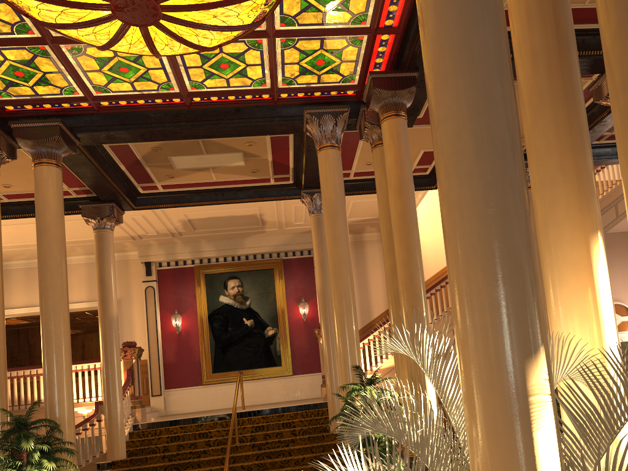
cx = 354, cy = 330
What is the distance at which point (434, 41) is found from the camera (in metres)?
2.12

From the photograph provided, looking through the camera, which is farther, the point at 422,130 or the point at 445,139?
the point at 422,130

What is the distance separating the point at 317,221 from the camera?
35.8 feet

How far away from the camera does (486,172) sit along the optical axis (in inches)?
78.7

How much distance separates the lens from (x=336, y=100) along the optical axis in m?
8.02

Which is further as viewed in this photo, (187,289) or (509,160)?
(187,289)

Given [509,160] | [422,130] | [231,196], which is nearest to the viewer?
[509,160]

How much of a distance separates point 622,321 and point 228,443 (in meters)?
13.6

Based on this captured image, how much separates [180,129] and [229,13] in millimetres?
2813

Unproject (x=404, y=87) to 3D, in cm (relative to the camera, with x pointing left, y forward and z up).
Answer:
(-59, 699, 319)

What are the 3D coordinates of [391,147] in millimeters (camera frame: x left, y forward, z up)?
(-437, 7052, 2421)

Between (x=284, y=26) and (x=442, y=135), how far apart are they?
5213 mm

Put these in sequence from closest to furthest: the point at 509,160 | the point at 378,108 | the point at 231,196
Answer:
the point at 509,160
the point at 378,108
the point at 231,196

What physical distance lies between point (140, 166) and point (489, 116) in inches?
358

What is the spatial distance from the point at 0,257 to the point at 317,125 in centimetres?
472

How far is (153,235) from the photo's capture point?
557 inches

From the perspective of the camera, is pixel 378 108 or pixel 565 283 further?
pixel 378 108

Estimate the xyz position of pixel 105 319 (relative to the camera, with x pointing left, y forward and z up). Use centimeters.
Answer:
(482, 1024, 22)

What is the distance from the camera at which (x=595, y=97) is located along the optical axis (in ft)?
25.9

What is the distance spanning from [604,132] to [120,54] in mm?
8054

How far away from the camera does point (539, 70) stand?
3.03m

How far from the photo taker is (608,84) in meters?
2.37

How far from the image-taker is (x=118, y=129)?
25.3 ft
